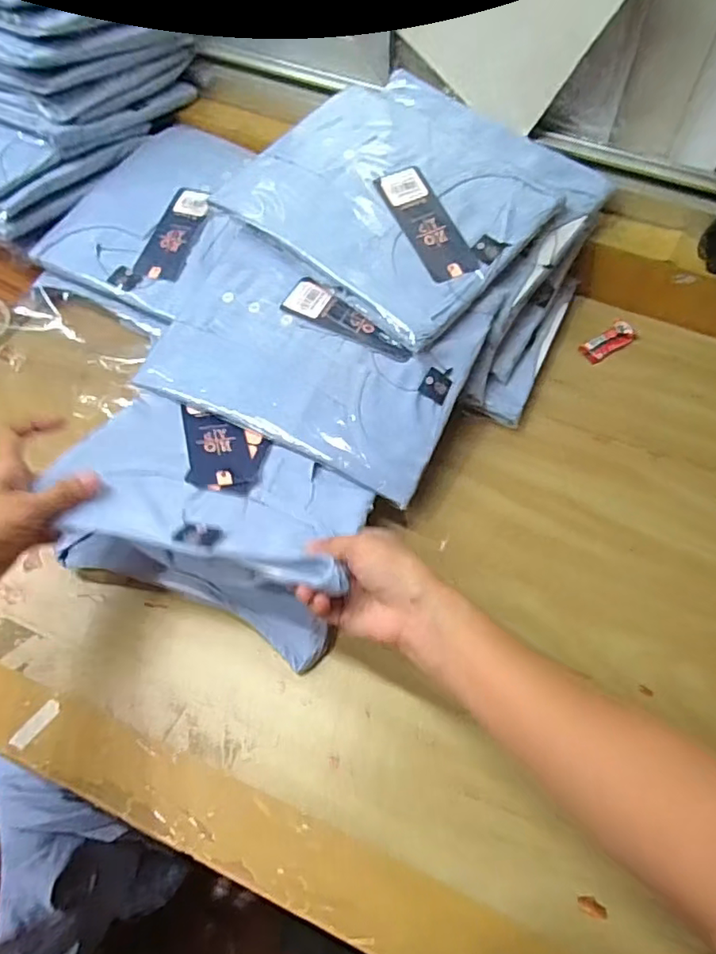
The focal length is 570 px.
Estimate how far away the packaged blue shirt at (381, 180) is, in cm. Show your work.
Edges: (211, 198), (609, 183)
True size ≈ 37.2 cm
Size in pixels = √((609 - 211)² + (198 - 183)²) = 398 px
Depth = focal length × true size / size in pixels = 570 × 37.2 / 398 = 53.3 cm
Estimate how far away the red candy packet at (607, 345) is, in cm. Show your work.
Edges: (585, 358), (632, 327)
True size ≈ 5.8 cm
Size in pixels = √((632 - 585)² + (358 - 327)²) = 56 px
Depth = focal length × true size / size in pixels = 570 × 5.8 / 56 = 59.0 cm
